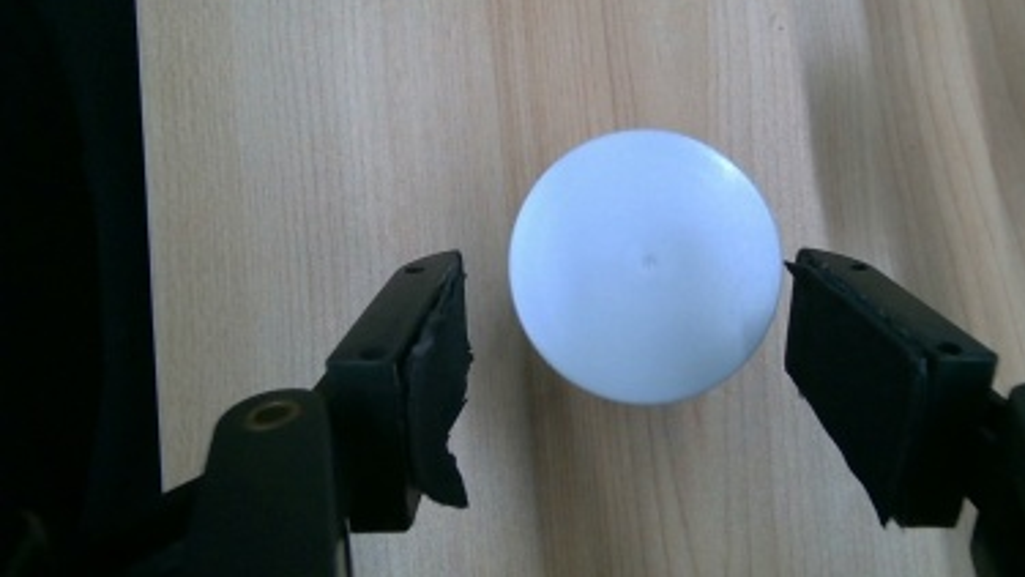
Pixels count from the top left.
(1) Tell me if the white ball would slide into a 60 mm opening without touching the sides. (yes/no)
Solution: yes
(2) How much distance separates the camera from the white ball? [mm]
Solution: 88 mm
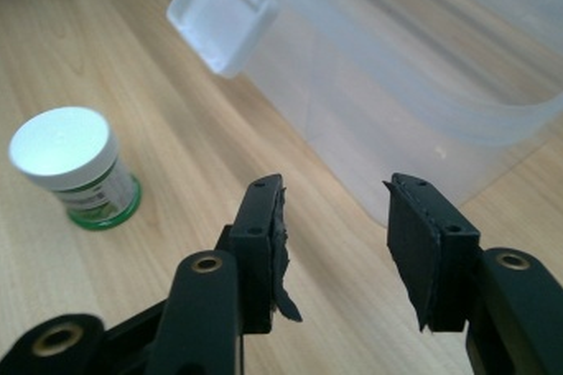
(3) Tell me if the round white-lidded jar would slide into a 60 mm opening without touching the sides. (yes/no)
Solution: yes
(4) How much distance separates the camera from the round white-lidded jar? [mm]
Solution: 158 mm
